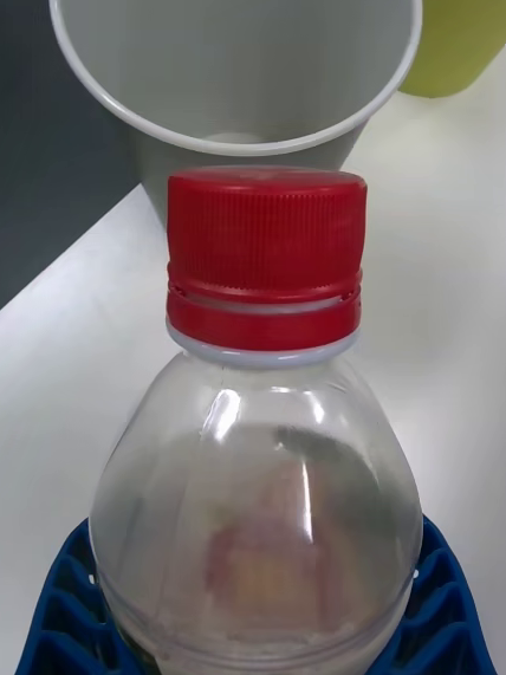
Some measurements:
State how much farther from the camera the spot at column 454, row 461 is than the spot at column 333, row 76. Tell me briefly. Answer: The spot at column 454, row 461 sits 6.2cm further back.
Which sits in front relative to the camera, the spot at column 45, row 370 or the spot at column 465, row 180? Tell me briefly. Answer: The spot at column 45, row 370 is closest.
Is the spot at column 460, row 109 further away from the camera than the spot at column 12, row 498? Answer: yep
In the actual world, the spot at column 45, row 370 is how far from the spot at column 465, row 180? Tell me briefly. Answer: That's roughly 47.4cm.
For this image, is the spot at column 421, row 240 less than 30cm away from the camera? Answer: nope
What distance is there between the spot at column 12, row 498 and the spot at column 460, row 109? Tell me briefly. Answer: Straight line: 61.1cm.
